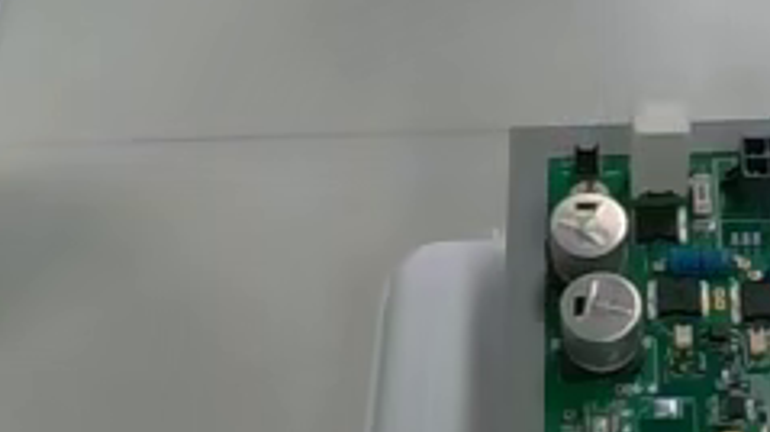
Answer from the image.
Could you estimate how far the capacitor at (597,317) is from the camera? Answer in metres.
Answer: 0.275
